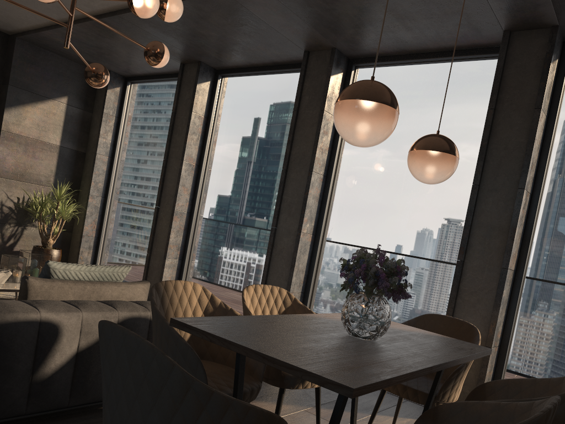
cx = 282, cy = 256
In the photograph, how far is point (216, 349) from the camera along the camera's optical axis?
2408mm

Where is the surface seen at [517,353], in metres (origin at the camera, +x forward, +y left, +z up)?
(3.80, -1.83, -0.76)

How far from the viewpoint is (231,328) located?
1789 mm

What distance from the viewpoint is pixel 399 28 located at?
13.3 ft

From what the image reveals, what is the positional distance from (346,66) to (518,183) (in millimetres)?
2150

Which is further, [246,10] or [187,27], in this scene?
[187,27]

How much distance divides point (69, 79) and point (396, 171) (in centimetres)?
500

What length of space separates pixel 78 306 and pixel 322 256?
285 centimetres

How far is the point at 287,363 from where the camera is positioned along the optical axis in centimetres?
145

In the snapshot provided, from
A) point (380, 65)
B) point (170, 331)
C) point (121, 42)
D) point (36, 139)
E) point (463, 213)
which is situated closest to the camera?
point (170, 331)

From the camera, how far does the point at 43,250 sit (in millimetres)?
6518

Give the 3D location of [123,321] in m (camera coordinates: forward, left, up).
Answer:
(2.63, 0.86, -0.35)

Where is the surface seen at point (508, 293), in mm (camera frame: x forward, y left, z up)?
(3754, -1741, -287)

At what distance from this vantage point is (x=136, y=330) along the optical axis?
2.69 m

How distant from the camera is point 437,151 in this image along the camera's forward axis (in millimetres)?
2237

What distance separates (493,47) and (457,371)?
2.89 metres

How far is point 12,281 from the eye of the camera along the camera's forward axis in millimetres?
4135

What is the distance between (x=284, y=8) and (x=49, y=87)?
13.6 ft

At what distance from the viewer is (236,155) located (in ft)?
18.9

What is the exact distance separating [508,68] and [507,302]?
1805 mm

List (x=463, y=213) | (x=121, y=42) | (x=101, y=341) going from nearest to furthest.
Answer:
1. (x=101, y=341)
2. (x=463, y=213)
3. (x=121, y=42)

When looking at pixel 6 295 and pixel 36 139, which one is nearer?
pixel 6 295

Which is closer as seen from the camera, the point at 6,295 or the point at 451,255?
the point at 451,255
